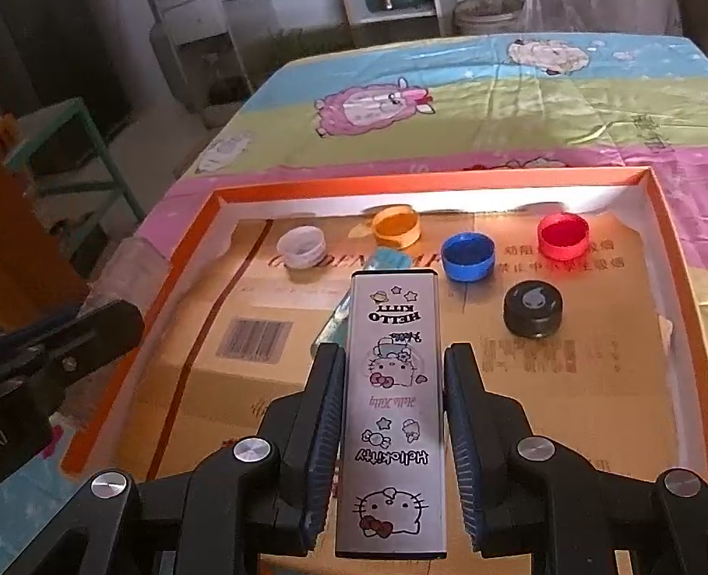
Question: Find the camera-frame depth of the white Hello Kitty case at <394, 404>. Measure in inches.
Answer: Approximately 4.5 inches.

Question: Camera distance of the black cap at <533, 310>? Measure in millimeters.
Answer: Approximately 218 millimeters.

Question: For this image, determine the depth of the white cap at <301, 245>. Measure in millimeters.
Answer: Approximately 304 millimeters.

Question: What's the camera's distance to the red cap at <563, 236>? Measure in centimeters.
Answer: Approximately 25.8 centimeters.

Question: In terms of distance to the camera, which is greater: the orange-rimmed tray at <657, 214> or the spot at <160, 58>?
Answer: The spot at <160, 58>.

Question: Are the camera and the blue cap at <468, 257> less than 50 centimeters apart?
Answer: Yes.

